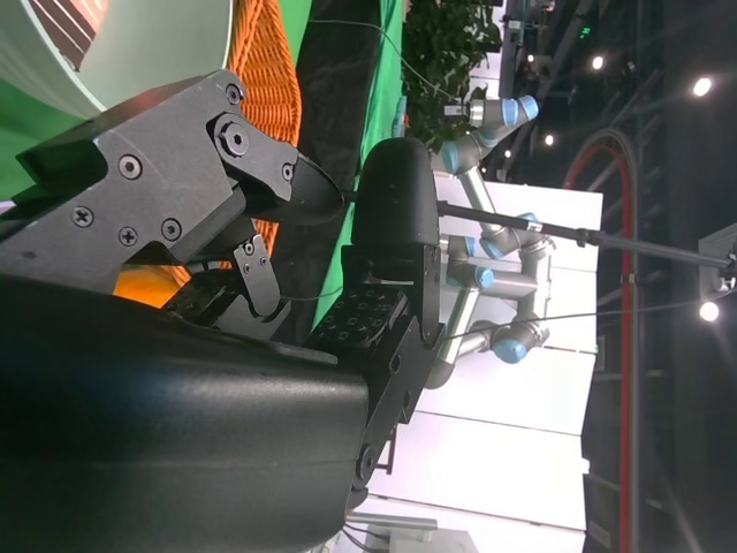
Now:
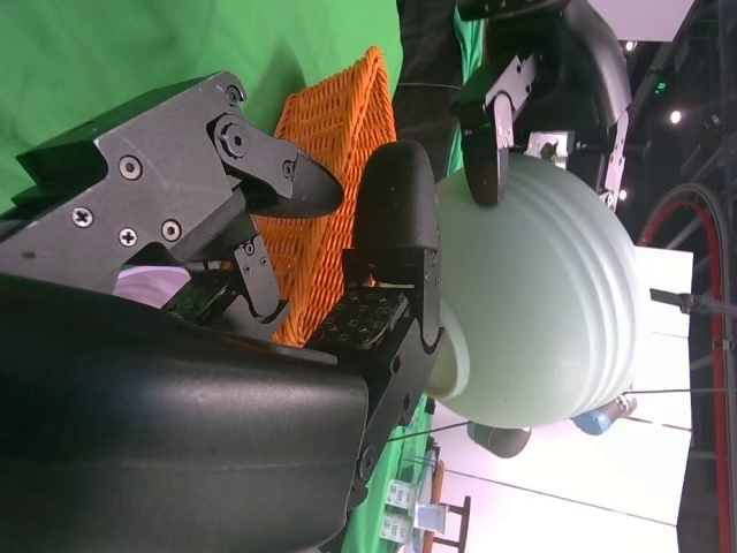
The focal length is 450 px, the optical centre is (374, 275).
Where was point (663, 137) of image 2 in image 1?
[587, 83]
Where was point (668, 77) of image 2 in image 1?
[592, 22]
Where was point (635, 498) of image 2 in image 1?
[547, 416]
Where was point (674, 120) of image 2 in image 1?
[596, 66]
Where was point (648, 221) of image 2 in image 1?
[572, 166]
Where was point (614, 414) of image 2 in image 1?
[529, 343]
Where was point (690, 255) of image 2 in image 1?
[600, 195]
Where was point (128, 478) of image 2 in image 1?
on the gripper
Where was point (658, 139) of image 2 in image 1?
[582, 86]
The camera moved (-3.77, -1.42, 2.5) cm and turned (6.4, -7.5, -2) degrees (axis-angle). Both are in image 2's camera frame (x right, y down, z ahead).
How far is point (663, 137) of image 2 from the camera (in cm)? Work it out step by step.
Same point in image 1: (587, 83)
Lens distortion: small
Without the rotation = (587, 83) rotated by (-6.4, 7.5, 2) degrees = (660, 137)
Parallax in x = 660 - 663 = -3 px, too small to triangulate
Depth ≈ 473.2 cm
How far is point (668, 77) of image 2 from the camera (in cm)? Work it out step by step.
Same point in image 1: (592, 22)
Lens distortion: small
Without the rotation = (592, 22) rotated by (-6.4, 7.5, 2) degrees = (663, 77)
Parallax in x = 663 - 668 = -5 px, too small to triangulate
Depth ≈ 452.5 cm
